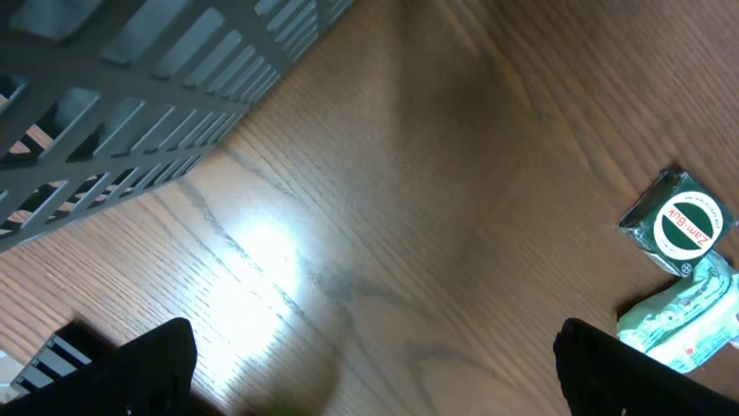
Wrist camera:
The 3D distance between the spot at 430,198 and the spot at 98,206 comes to nine inches.
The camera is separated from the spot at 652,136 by twelve inches.
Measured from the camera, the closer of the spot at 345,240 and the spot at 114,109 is the spot at 114,109.
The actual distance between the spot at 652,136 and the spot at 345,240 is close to eleven inches.
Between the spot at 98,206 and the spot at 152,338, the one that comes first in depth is the spot at 152,338.
